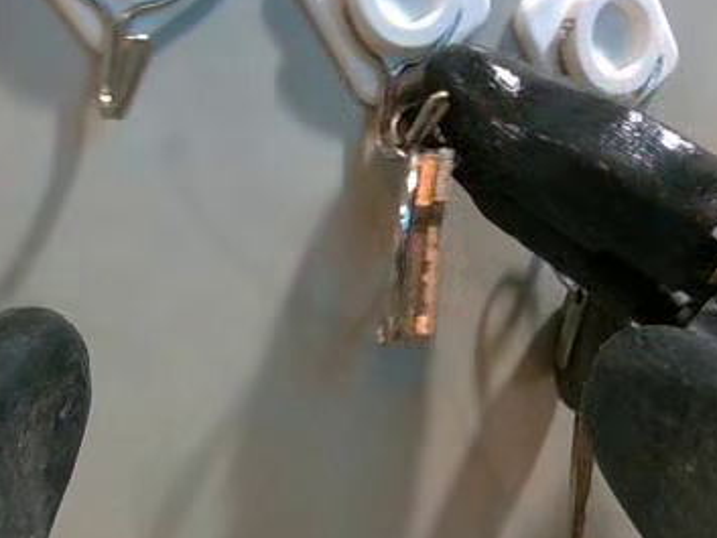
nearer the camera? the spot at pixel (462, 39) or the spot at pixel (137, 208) The spot at pixel (137, 208).
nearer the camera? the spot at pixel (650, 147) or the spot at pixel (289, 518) The spot at pixel (650, 147).
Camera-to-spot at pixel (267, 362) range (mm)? 186 mm.
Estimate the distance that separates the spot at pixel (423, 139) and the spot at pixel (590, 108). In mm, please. 34 mm.
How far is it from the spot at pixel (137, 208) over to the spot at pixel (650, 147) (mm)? 99 mm.
